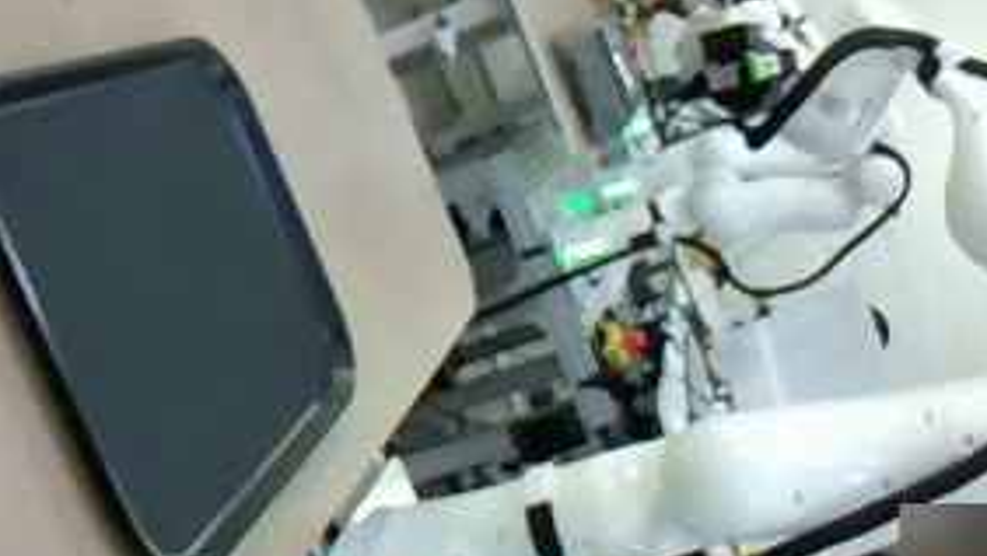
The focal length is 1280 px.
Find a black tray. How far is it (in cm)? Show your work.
Pixel: (162, 267)
Edges: (74, 67), (264, 503)
Apparent size = √((264 − 74)² + (503 − 67)²) = 476 px
Physical size ≈ 26.0 cm
Distance = focal length × physical size / apparent size = 1280 × 26.0 / 476 = 69.9 cm
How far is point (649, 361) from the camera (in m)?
2.67
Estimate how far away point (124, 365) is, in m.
0.63
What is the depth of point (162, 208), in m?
0.72
